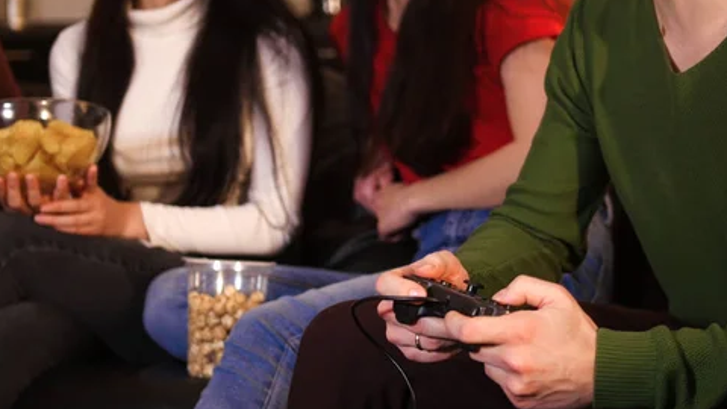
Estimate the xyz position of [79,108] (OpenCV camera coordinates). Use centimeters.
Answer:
(-42, -14, 180)

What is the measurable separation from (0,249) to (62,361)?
18 cm

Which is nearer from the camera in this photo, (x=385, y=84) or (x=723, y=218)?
(x=723, y=218)

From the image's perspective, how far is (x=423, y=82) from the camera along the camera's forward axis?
1707 mm

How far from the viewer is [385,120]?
1.79m

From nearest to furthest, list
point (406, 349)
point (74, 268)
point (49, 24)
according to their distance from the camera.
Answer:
point (406, 349), point (74, 268), point (49, 24)

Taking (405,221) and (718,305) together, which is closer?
(718,305)

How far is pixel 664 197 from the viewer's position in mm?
1194

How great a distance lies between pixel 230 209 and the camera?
6.13 feet

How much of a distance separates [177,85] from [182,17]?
12 cm

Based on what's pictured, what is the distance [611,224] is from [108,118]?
751 millimetres

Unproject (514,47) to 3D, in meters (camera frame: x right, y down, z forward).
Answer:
(0.20, -0.21, 1.63)

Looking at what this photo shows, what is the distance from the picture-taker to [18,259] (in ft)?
5.60

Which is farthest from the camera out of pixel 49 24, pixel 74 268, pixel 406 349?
pixel 49 24

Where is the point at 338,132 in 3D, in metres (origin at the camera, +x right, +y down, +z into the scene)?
(-0.04, -0.12, 2.10)

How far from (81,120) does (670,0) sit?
38.1 inches

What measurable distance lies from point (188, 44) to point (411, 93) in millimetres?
458

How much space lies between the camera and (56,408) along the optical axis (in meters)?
1.61

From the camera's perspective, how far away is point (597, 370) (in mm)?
989

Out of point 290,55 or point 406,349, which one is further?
point 290,55

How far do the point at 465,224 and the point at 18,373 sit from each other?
25.0 inches

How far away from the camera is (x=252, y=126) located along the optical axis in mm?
1897

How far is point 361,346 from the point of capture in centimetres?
117
